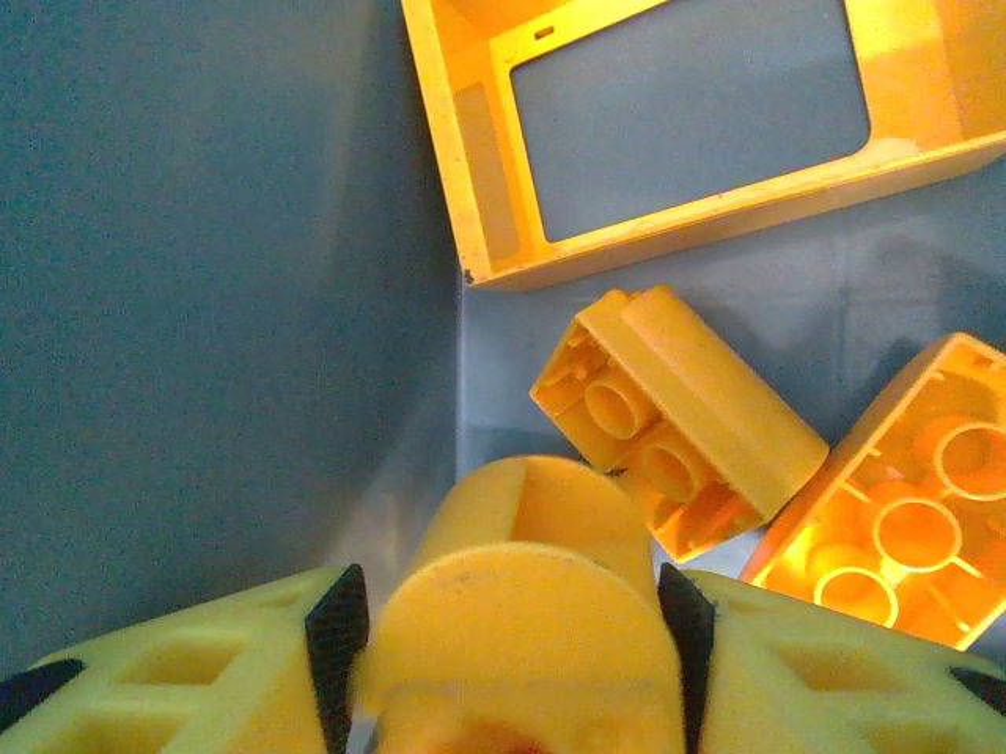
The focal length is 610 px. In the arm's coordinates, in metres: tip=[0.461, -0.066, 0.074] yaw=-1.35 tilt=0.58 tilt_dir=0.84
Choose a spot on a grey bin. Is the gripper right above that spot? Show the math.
Grey bin: at (189, 314)
Where the gripper would land: (511, 600)
Gap right in the picture ≈ -0.041 m
Gap up in the picture ≈ 0.043 m
Picture right, in the arm's axes = (cos(yaw), sin(yaw)) = (cos(-1.35), sin(-1.35)) = (0.219, -0.976)
Picture up, in the arm's axes = (-sin(yaw), cos(yaw)) = (0.976, 0.219)
Move = gap right * picture right + gap up * picture up = -0.041 * (0.219, -0.976) + 0.043 * (0.976, 0.219) = (0.033, 0.049) m
Target = tip + move = (0.461, -0.066) + (0.033, 0.049) = (0.494, -0.017) m
Distance to move = sqrt(0.033^2 + 0.049^2) = 0.059 m
Lined up (within 0.02 m)? 0.059 >= 0.02, so no
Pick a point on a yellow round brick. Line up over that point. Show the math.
Yellow round brick: at (535, 519)
Where the gripper would land: (511, 600)
Gap right in the picture ≈ 0.005 m
Gap up in the picture ≈ 0.013 m
Picture right, in the arm's axes = (cos(yaw), sin(yaw)) = (cos(-1.35), sin(-1.35)) = (0.219, -0.976)
Picture up, in the arm's axes = (-sin(yaw), cos(yaw)) = (0.976, 0.219)
Move = gap right * picture right + gap up * picture up = 0.005 * (0.219, -0.976) + 0.013 * (0.976, 0.219) = (0.014, -0.002) m
Target = tip + move = (0.461, -0.066) + (0.014, -0.002) = (0.475, -0.068) m
Distance to move = sqrt(0.014^2 + (-0.002)^2) = 0.014 m
Lined up before the move (within 0.02 m)? 0.014 < 0.02, so yes
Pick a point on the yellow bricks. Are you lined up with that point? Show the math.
Yellow bricks: at (679, 417)
Where the gripper would land: (511, 600)
Gap right in the picture ≈ 0.022 m
Gap up in the picture ≈ 0.027 m
Picture right, in the arm's axes = (cos(yaw), sin(yaw)) = (cos(-1.35), sin(-1.35)) = (0.219, -0.976)
Picture up, in the arm's axes = (-sin(yaw), cos(yaw)) = (0.976, 0.219)
Move = gap right * picture right + gap up * picture up = 0.022 * (0.219, -0.976) + 0.027 * (0.976, 0.219) = (0.031, -0.016) m
Target = tip + move = (0.461, -0.066) + (0.031, -0.016) = (0.492, -0.082) m
Distance to move = sqrt(0.031^2 + (-0.016)^2) = 0.035 m
Lined up (within 0.02 m)? 0.035 >= 0.02, so no
